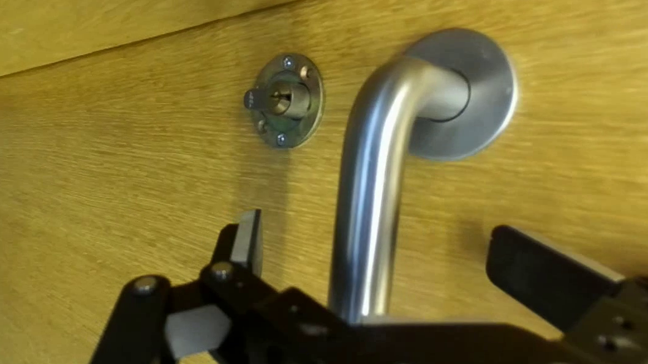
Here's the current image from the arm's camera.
Would you say the metal handle @ [371, 189] lies more than 6.5 cm from where the camera is? Return JSON.

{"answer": true}

Could you tell me how far apart the metal handle @ [371, 189] and the spot at pixel [504, 181] really are, in centimeters? Return JSON.

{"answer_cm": 6.1}

What's the camera depth reading for the door @ [119, 158], in centimeters? Return JSON.

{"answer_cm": 31.3}

